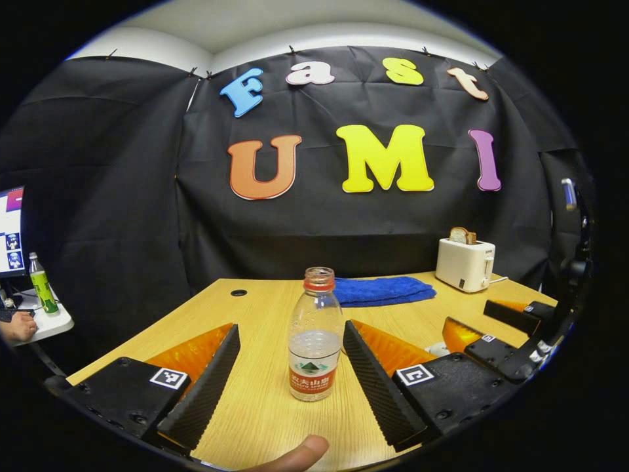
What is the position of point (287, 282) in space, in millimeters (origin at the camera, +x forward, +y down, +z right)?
(673, 174, -88)

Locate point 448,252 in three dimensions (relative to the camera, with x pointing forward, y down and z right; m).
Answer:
(0.555, 0.055, 0.418)

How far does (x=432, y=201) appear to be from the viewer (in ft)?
2.057

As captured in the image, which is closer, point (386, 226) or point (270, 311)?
point (270, 311)

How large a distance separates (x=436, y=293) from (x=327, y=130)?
0.671 meters

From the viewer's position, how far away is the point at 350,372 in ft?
0.765

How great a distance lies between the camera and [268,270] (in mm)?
719

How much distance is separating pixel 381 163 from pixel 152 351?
820mm

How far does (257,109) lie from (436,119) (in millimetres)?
719

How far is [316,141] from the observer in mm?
663

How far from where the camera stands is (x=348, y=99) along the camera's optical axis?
2.083 feet

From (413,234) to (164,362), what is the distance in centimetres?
71.1

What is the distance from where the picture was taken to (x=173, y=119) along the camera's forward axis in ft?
2.063

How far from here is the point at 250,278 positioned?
73.6 centimetres

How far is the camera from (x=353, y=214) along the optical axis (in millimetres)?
659

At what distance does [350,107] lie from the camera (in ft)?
2.088

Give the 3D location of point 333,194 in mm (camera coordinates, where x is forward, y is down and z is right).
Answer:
(664, -152, 64)

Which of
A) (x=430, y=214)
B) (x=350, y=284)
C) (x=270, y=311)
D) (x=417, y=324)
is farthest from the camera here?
(x=430, y=214)

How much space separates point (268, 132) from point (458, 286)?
866 mm

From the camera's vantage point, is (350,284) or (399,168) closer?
(350,284)

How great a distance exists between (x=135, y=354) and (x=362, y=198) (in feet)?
2.430

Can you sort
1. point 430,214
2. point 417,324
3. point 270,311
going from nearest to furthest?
point 417,324
point 270,311
point 430,214

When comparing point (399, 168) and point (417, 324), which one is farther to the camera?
point (399, 168)
